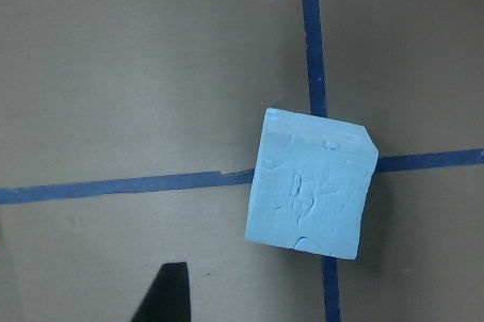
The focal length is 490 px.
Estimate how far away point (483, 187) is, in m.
0.315
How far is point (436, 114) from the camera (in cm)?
30.6
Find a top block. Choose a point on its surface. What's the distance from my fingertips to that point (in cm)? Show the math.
Where the fingertips would meet: pixel (336, 271), depth ≈ 16.0 cm
Top block: pixel (315, 165), depth ≈ 24.8 cm
Ahead = object depth − fingertip depth = 24.8 − 16.0 = 8.8 cm
Right of the fingertips ≈ -0.4 cm
Down from the fingertips ≈ -2.1 cm
Straight-line distance = √(ahead² + right² + down²) = √(8.8² + (-0.4)² + (-2.1)²) = 9.1 cm
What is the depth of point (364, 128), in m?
0.298
